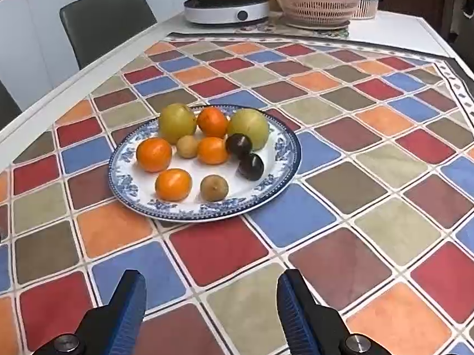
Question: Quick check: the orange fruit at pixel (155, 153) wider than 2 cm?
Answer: Yes

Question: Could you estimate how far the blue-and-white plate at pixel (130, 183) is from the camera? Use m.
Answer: The depth is 0.362 m.

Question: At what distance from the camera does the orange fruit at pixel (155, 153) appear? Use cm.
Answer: About 36.6 cm.

